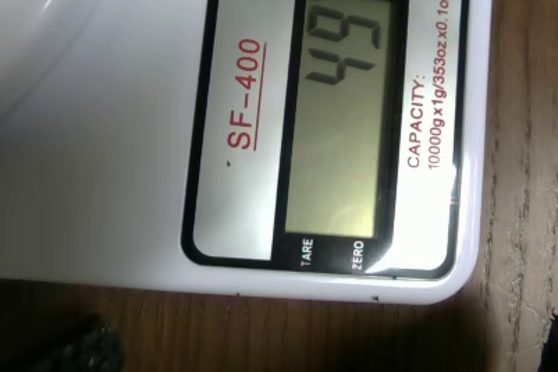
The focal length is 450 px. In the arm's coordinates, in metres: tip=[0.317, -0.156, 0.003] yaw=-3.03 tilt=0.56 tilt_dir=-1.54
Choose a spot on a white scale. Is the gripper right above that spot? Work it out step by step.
White scale: at (185, 105)
Going straight down, the gripper lands at: (329, 334)
Gap right in the image ≈ -0.030 m
Gap up in the image ≈ 0.049 m
Image right, in the arm's axes = (cos(yaw), sin(yaw)) = (cos(-3.03), sin(-3.03)) = (-0.994, -0.111)
Image up, in the arm's axes = (-sin(yaw), cos(yaw)) = (0.111, -0.994)
Move = gap right × image right + gap up × image up = -0.030 × (-0.994, -0.111) + 0.049 × (0.111, -0.994) = (0.035, -0.045) m
Target = tip + move = (0.317, -0.156) + (0.035, -0.045) = (0.352, -0.201) m
Distance to move = √(0.035² + (-0.045)²) = 0.057 m
Lined up (within 0.02 m)? 0.057 ≥ 0.02, so no
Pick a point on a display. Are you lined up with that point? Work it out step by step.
Display: at (343, 68)
Going straight down, the gripper lands at: (329, 334)
Gap right in the image ≈ 0.002 m
Gap up in the image ≈ 0.059 m
Image right, in the arm's axes = (cos(yaw), sin(yaw)) = (cos(-3.03), sin(-3.03)) = (-0.994, -0.111)
Image up, in the arm's axes = (-sin(yaw), cos(yaw)) = (0.111, -0.994)
Move = gap right × image right + gap up × image up = 0.002 × (-0.994, -0.111) + 0.059 × (0.111, -0.994) = (0.005, -0.059) m
Target = tip + move = (0.317, -0.156) + (0.005, -0.059) = (0.322, -0.215) m
Distance to move = √(0.005² + (-0.059)²) = 0.059 m
Lined up (within 0.02 m)? 0.059 ≥ 0.02, so no
